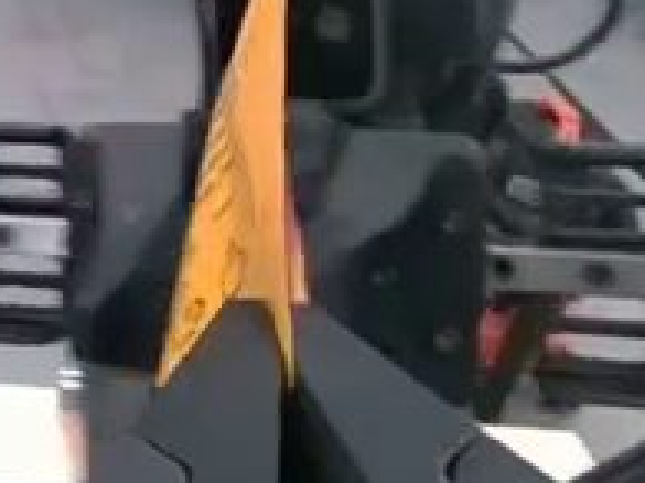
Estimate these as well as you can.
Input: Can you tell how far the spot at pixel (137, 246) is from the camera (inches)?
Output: Approximately 8.2 in
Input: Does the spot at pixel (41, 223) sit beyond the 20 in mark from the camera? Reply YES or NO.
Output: NO
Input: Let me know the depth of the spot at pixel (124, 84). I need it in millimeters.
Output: Approximately 3257 mm
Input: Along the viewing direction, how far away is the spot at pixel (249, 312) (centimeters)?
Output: Approximately 10.2 cm
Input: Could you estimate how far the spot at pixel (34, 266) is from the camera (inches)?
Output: Approximately 10.7 in
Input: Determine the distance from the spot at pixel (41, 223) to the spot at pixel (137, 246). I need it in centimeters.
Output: Approximately 6.7 cm
